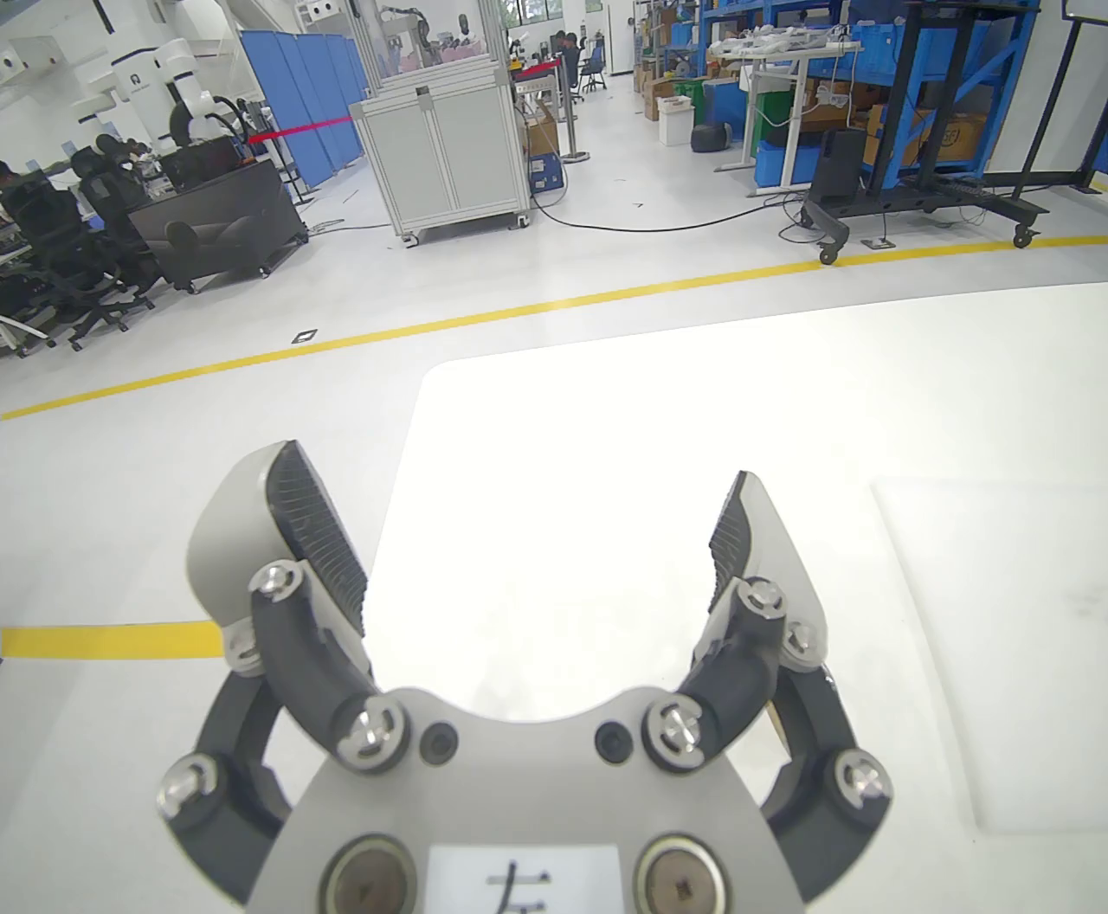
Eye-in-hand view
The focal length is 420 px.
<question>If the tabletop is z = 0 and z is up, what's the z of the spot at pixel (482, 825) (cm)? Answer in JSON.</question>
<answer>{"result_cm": 18.6}</answer>
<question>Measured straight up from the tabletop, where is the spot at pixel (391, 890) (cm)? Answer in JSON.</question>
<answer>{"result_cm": 18.9}</answer>
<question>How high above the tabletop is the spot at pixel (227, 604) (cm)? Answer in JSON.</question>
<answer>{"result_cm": 18.3}</answer>
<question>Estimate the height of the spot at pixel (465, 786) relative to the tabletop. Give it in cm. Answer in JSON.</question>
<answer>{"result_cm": 18.5}</answer>
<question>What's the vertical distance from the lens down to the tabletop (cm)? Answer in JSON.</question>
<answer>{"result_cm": 25.5}</answer>
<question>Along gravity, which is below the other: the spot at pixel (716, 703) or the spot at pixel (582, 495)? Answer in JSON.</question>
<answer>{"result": "spot at pixel (582, 495)"}</answer>
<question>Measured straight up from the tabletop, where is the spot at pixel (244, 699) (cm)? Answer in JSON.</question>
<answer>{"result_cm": 17.9}</answer>
